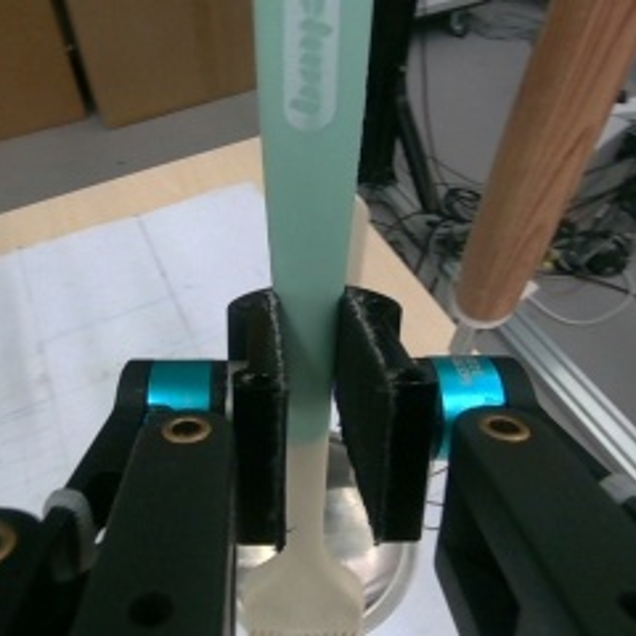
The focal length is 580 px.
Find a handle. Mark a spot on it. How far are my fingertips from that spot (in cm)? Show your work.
Where the fingertips would meet: at (295, 350), depth: about 11.2 cm
Handle: at (594, 33), depth: about 9.5 cm
Forward = object depth - fingertip depth = 9.5 - 11.2 = -1.7 cm
Right of the fingertips: about 4.9 cm
Down from the fingertips: about -5.4 cm
Distance = sqrt(forward^2 + right^2 + down^2) = sqrt((-1.7)^2 + 4.9^2 + (-5.4)^2) = 7.5 cm
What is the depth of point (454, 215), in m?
1.43
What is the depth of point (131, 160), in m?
1.77
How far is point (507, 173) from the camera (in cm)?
12.0
